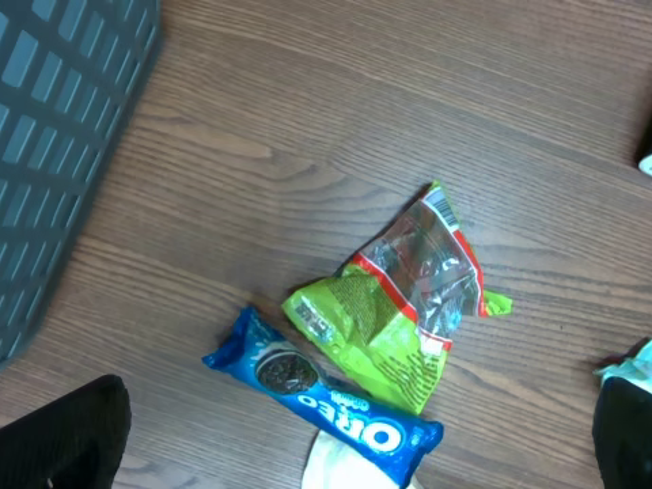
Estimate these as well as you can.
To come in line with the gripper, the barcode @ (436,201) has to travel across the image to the left.
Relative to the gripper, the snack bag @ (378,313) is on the right.
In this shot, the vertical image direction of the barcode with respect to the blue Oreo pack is up.
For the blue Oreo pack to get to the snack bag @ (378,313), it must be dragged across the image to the right.
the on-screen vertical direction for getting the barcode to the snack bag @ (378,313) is down
